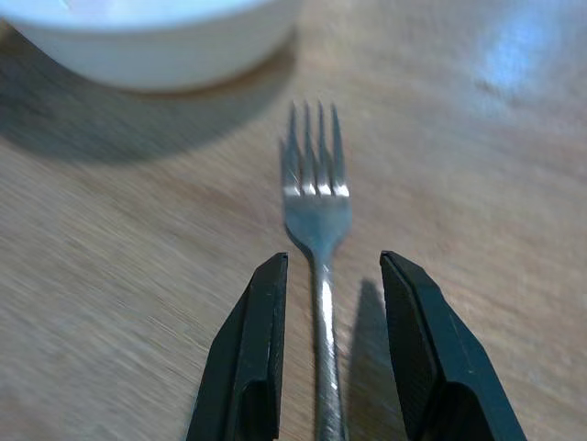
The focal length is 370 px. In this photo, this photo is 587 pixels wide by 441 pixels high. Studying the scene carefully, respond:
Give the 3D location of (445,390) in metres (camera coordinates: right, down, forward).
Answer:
(0.027, 0.031, 0.066)

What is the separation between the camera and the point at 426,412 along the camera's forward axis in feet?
0.23

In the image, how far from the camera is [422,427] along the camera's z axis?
0.08 meters

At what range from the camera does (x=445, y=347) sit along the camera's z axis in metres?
0.07

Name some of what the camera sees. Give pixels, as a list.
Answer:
- handle [321, 276]

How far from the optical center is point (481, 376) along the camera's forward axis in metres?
0.07

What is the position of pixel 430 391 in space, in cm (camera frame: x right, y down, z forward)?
(2.5, 3.2, 6.8)

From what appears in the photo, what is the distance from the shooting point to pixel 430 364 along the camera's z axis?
0.227 feet

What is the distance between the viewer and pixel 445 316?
0.08 meters

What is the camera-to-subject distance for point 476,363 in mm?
68

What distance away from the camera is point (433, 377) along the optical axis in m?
0.07
